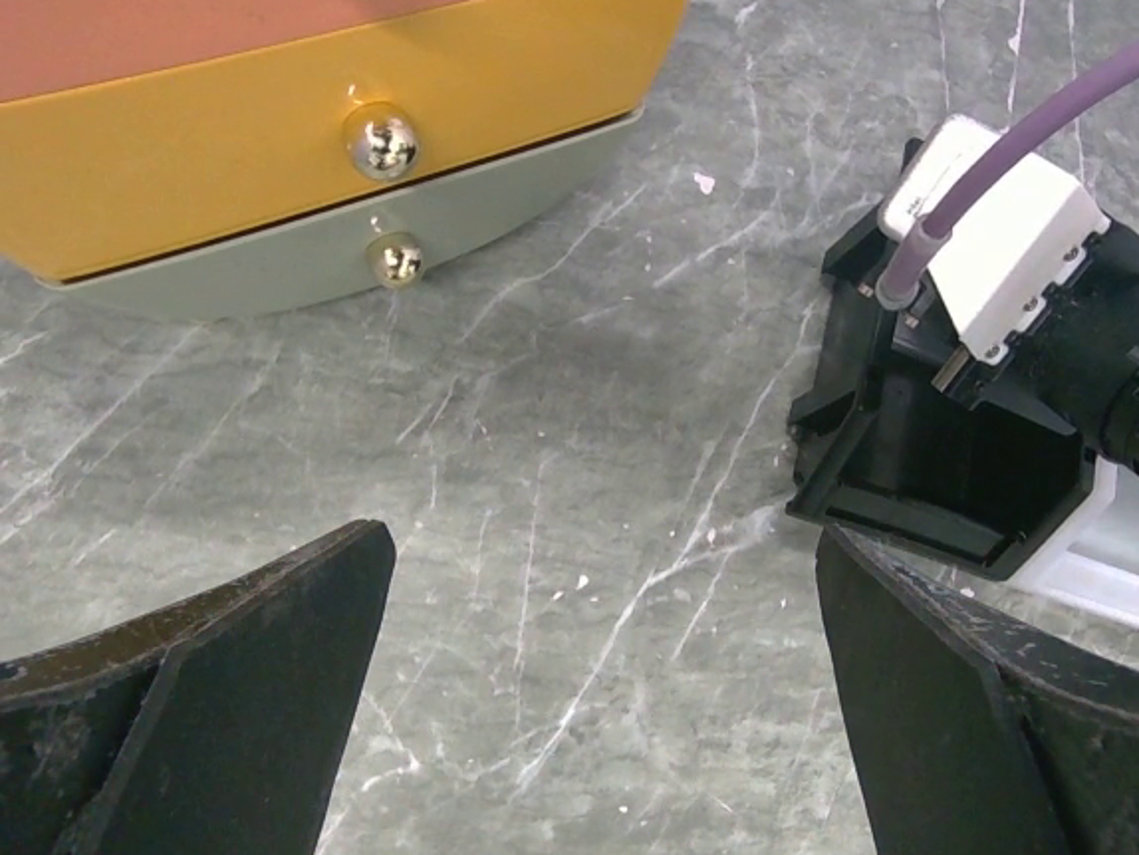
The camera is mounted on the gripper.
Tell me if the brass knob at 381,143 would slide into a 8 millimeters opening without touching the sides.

No

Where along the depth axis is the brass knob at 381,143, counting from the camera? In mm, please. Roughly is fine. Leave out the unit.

229

